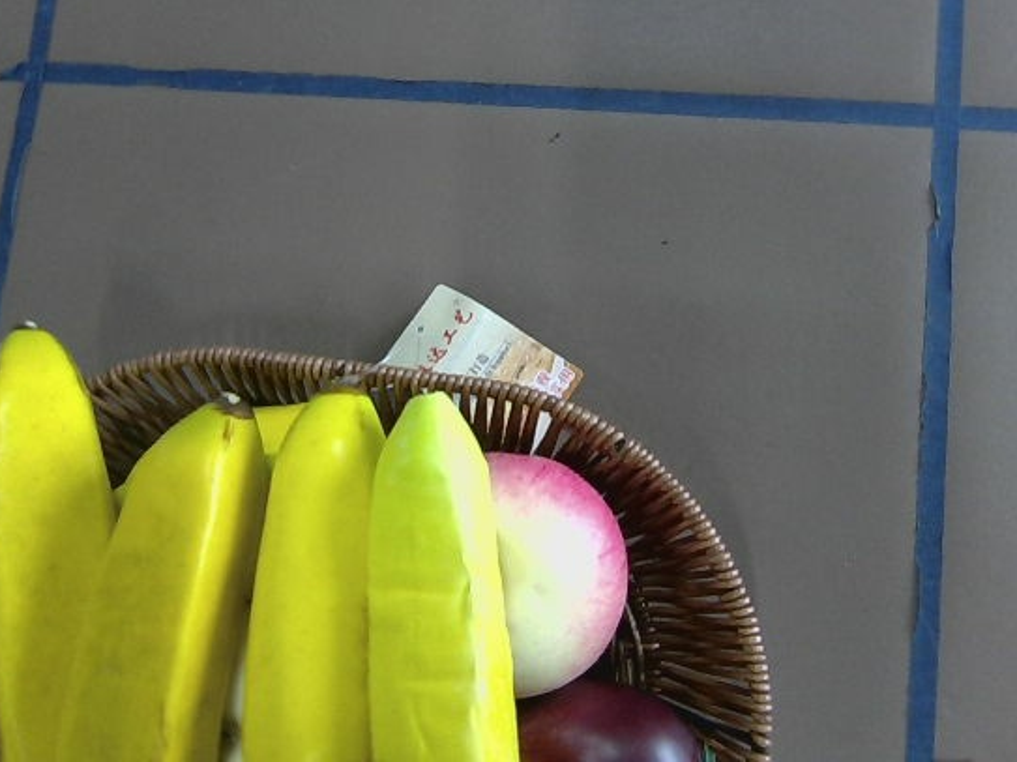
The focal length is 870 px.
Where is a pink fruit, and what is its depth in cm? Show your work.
Position in the image: (564, 566)
Opposite edges: (551, 460), (577, 675)
Apparent size = √((577 - 551)² + (675 - 460)²) = 217 px
Real size ≈ 6.9 cm
Distance = focal length × real size / apparent size = 870 × 6.9 / 217 = 27.7 cm
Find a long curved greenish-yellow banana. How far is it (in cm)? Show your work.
Position in the image: (306, 641)
Opposite edges: (258, 573), (366, 577)
Apparent size = √((366 - 258)² + (577 - 573)²) = 108 px
Real size ≈ 3.2 cm
Distance = focal length × real size / apparent size = 870 × 3.2 / 108 = 25.8 cm
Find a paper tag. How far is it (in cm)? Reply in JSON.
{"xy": [456, 336], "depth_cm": 35.3}
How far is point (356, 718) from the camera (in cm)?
23.9
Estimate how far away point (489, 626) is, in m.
0.237
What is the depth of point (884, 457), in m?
0.340
